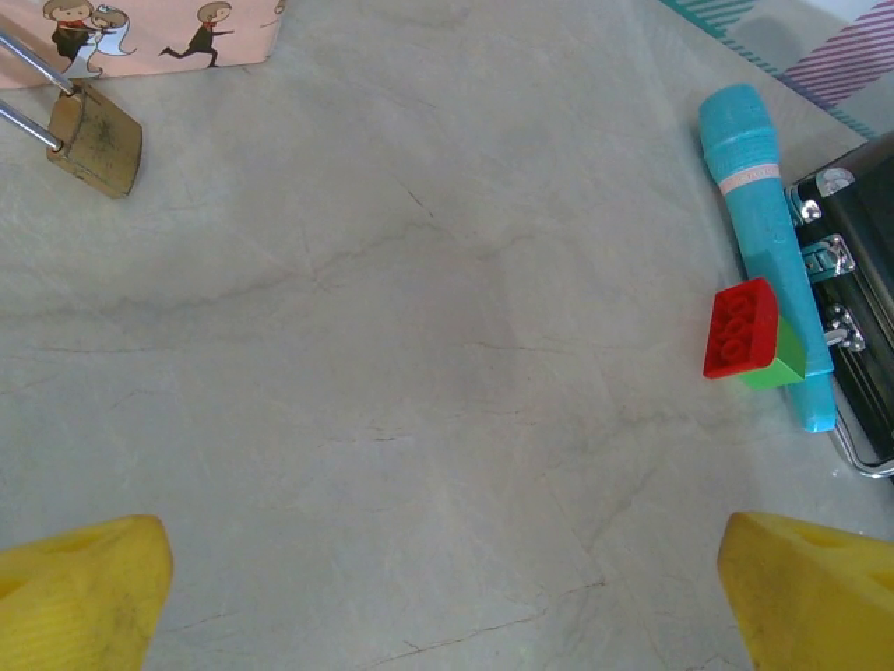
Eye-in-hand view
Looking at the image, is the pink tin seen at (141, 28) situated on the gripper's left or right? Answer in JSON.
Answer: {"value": "left"}
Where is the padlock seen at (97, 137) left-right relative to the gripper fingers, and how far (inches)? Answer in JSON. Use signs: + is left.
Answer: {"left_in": 4.5}
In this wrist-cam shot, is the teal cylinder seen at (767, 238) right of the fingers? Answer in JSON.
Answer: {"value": true}
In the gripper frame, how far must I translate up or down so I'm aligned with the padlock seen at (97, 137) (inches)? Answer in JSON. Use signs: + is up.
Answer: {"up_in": 2.1}
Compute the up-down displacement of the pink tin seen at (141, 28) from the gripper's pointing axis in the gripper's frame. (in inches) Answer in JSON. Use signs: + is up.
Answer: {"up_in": 3.4}
